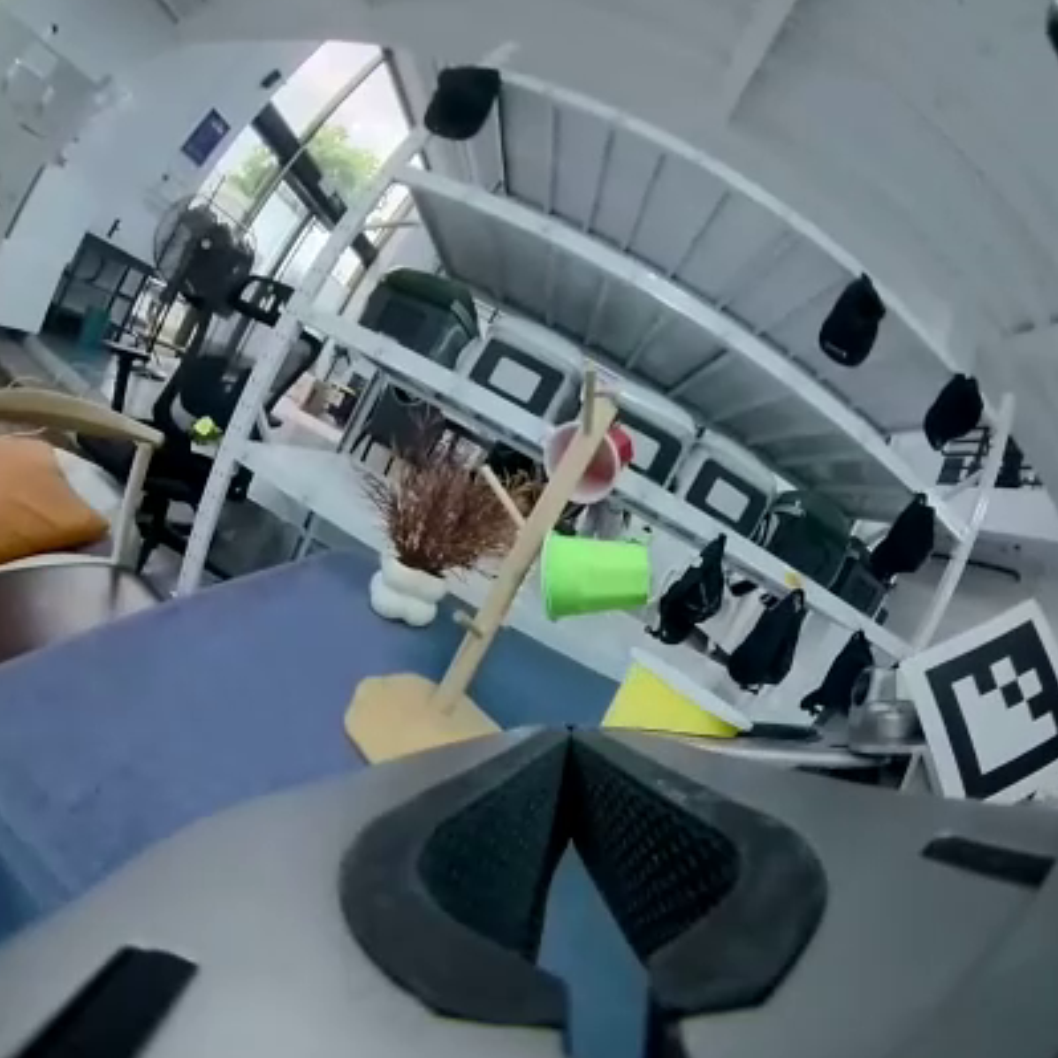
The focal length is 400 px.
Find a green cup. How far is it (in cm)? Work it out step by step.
Pixel: (589, 576)
Endpoints: (542, 576), (648, 576)
Apparent span = 648 - 542 = 106 px
Actual span ≈ 7.8 cm
Distance = focal length × actual span / apparent span = 400 × 7.8 / 106 = 29.4 cm
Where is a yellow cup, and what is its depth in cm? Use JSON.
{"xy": [661, 698], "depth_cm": 17.1}
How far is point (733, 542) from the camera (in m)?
0.876
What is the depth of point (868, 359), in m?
1.118
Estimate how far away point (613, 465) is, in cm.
33.6
